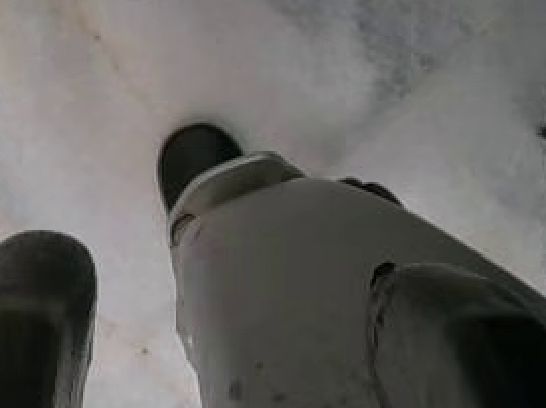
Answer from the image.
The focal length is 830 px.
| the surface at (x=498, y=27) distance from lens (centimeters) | 65 |
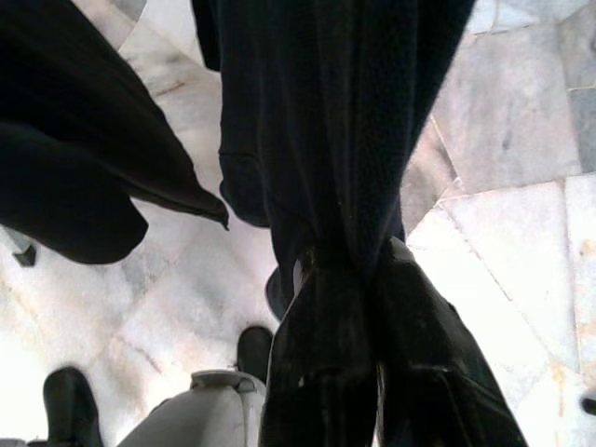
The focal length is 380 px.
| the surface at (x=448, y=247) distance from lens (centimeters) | 70 |
